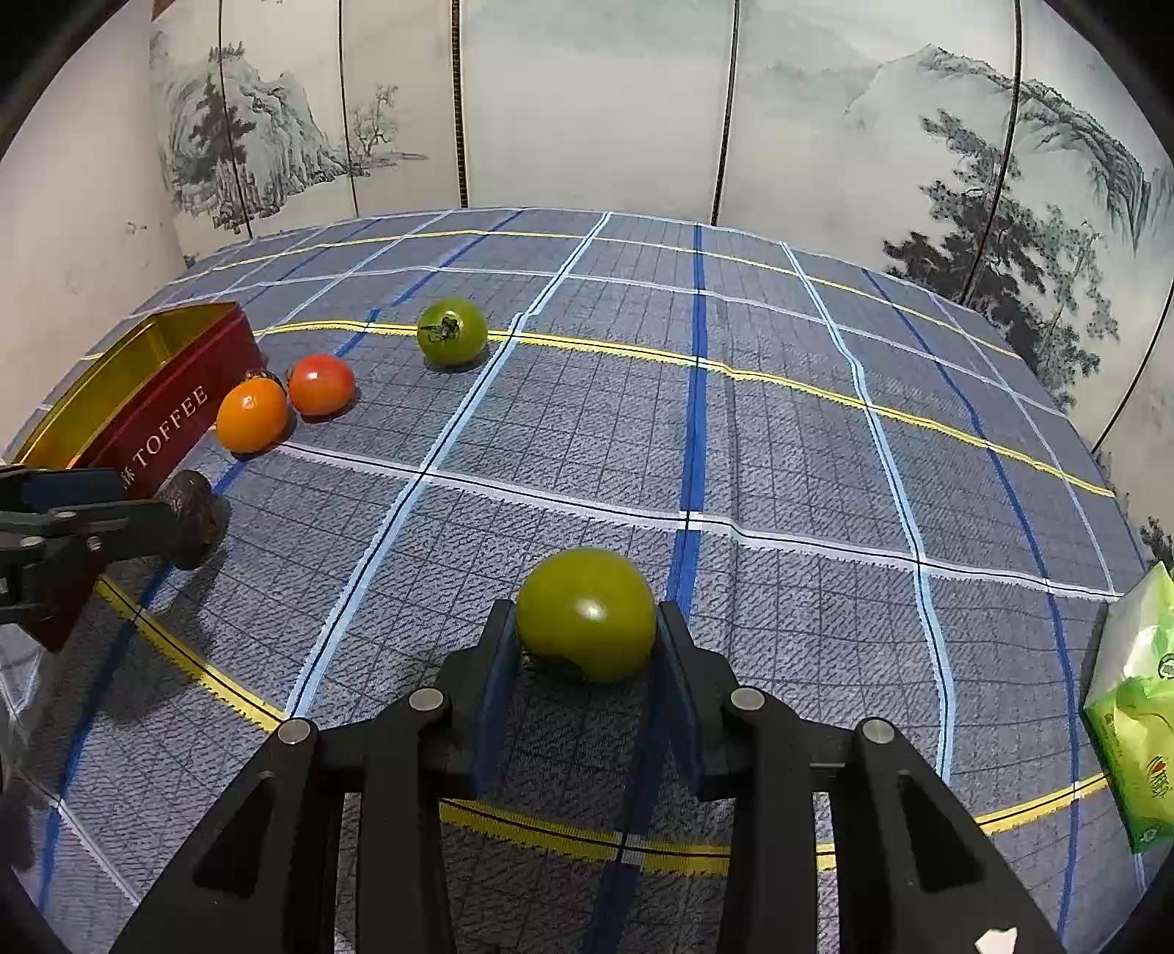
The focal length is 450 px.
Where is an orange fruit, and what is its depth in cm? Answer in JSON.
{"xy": [254, 412], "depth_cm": 16.6}
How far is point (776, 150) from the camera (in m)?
0.552
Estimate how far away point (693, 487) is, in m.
0.171
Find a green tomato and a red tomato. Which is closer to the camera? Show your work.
Green tomato: pixel (585, 604), depth: about 10.1 cm
Red tomato: pixel (320, 379), depth: about 18.3 cm
Compare the depths: 10.1 < 18.3
Answer: green tomato
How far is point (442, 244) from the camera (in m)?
0.377
